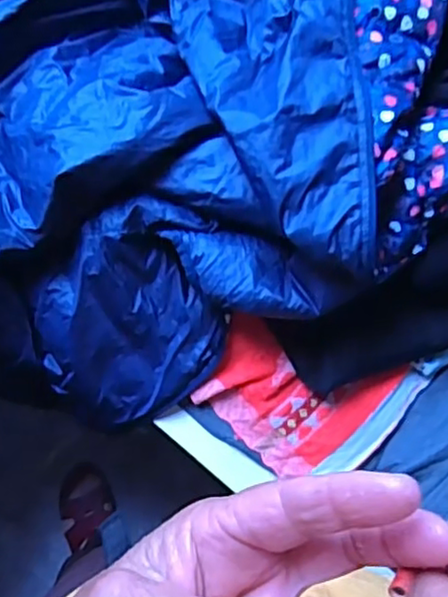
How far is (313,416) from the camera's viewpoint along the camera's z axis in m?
0.753

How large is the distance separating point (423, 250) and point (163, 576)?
56.0 centimetres

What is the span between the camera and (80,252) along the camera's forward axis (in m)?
0.663

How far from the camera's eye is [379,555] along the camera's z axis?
0.197m

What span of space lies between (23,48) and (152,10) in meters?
0.128

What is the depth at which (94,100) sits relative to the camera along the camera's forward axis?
63.2 cm

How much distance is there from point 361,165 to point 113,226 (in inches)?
9.24

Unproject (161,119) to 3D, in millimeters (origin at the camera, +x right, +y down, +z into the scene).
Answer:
(-60, -151, 630)

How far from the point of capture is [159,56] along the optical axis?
68.8 centimetres

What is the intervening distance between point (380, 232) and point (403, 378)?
20.6 centimetres

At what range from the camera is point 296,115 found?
0.610 m

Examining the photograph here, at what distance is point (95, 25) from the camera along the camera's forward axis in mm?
698

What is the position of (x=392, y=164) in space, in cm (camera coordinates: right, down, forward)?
(14.4, -10.7, 62.3)

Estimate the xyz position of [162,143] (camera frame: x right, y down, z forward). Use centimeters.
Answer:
(-5.9, -13.1, 62.8)

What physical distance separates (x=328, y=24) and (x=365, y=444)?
0.434m

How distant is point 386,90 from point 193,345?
0.300 metres

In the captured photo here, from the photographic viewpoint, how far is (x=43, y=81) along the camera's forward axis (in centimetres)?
67.3

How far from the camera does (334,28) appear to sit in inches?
25.12
